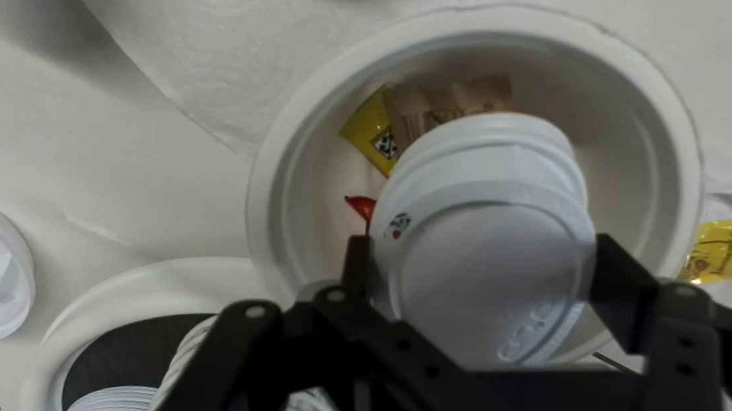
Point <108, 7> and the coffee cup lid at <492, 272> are 6 inches apart.
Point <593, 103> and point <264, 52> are 5 inches apart.
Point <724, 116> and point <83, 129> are 10 inches apart.
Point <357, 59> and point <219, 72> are 3 inches apart.
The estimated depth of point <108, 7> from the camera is 7 inches.
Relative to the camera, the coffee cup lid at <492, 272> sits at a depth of 6 inches.
